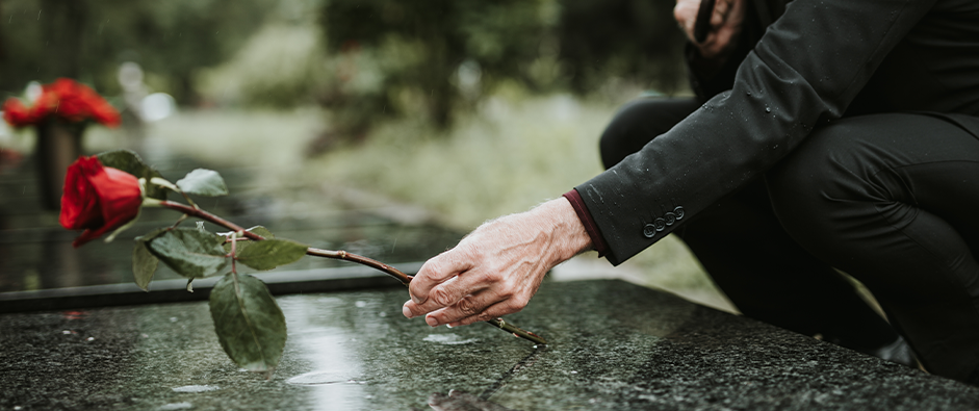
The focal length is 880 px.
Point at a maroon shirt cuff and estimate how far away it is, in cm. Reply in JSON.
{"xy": [587, 222], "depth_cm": 76.2}
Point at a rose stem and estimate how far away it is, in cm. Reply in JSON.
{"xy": [341, 257], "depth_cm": 76.4}
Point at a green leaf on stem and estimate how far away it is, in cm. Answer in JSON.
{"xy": [248, 323], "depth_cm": 68.6}
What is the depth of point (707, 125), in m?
0.78
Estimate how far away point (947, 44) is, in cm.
83.6
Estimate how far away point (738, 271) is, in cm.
107.9
